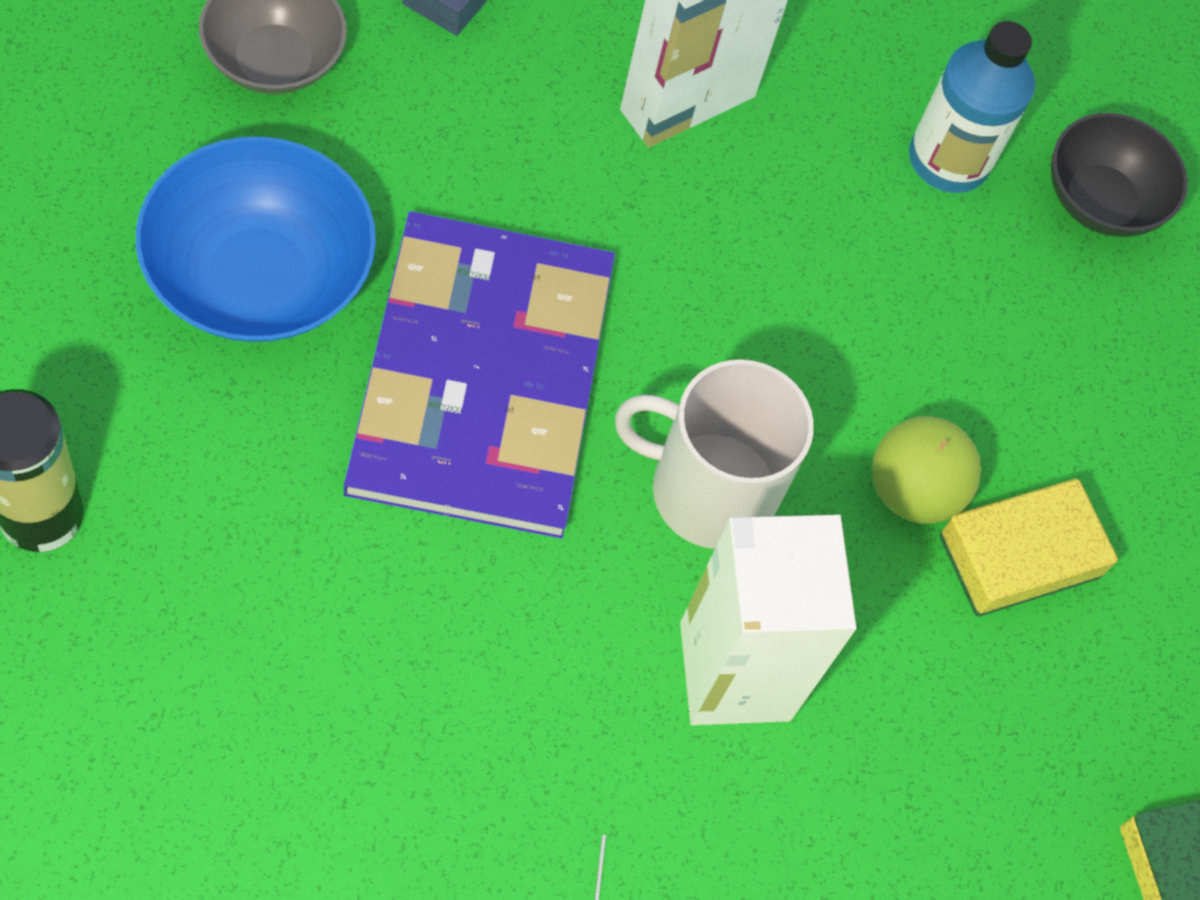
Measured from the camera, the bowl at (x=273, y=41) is 1.44 m away.
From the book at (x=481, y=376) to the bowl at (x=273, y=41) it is 0.32 m.
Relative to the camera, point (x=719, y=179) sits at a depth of 1.44 m.
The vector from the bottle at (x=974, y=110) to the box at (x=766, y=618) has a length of 0.46 m.
